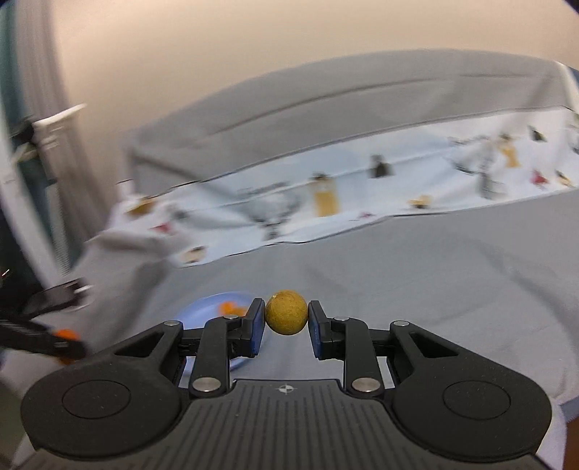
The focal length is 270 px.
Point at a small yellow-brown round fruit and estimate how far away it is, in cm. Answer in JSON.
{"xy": [286, 309], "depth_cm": 12.5}
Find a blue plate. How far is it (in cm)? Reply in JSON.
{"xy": [203, 309], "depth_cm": 51.5}
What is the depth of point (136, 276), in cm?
53.2
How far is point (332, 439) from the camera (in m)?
0.041
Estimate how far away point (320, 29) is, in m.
0.660
